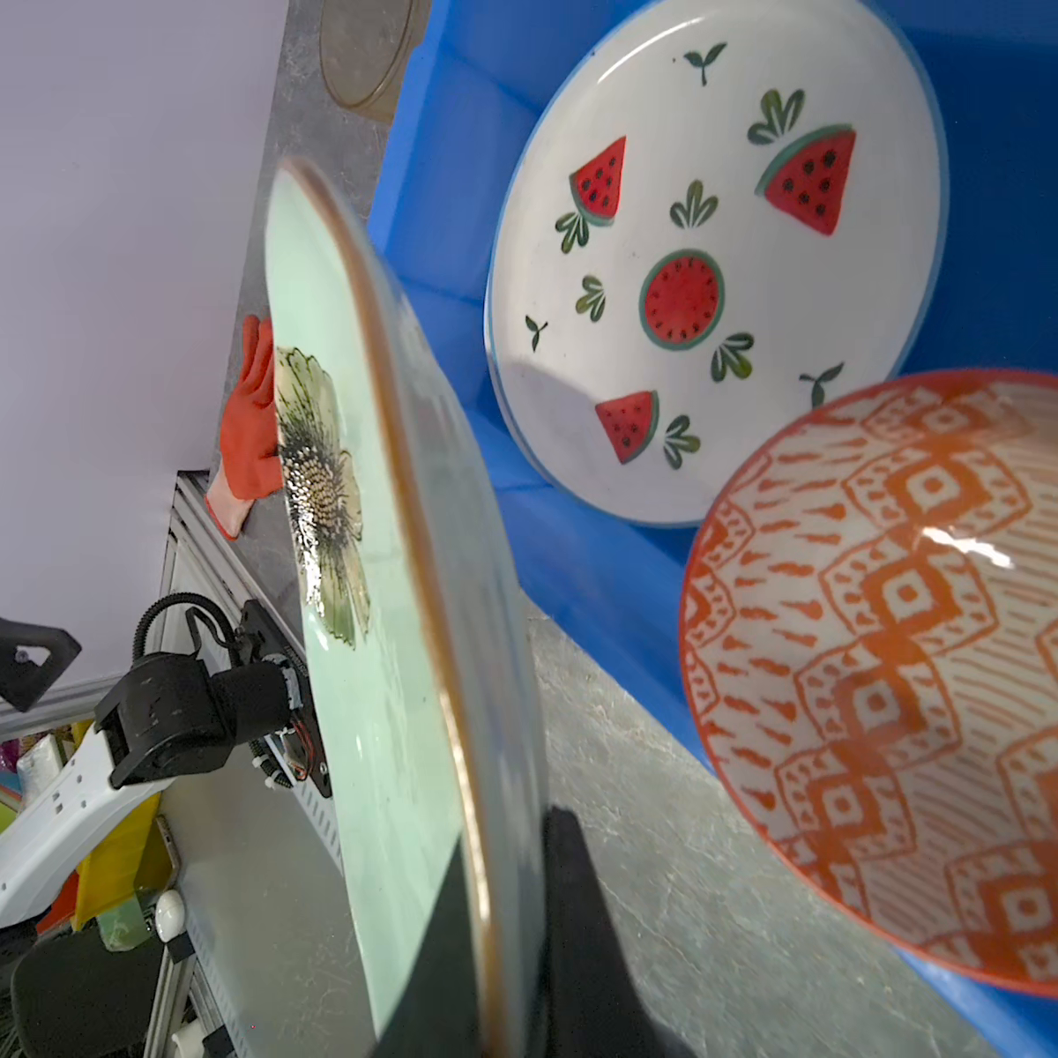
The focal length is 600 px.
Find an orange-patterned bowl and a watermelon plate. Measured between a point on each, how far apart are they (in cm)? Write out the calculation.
Orange-patterned bowl: at (1030, 677), depth ≈ 15.1 cm
Watermelon plate: at (711, 265), depth ≈ 24.5 cm
Gap in the image plane ≈ 14.3 cm
Depth gap = 24.5 - 15.1 = 9.4 cm
Distance = √(gap in the image plane² + depth gap²) = √(14.3² + 9.4²) = 17.1 cm
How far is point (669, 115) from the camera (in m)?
0.248
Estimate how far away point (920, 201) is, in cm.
18.5
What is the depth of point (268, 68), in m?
0.564
